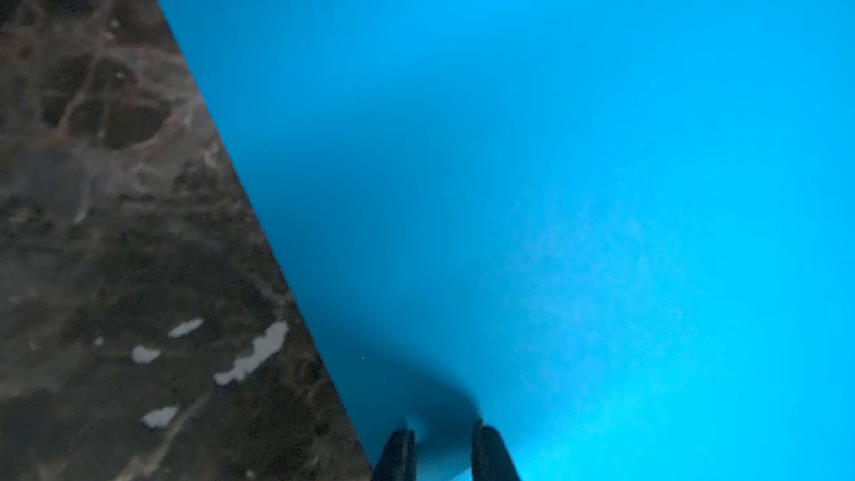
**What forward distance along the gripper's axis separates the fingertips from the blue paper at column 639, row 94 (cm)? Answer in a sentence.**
Moving straight along its axis, the tool tip reaches the level of the blue paper at column 639, row 94 after 1.8 cm.

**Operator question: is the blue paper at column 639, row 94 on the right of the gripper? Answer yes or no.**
Yes

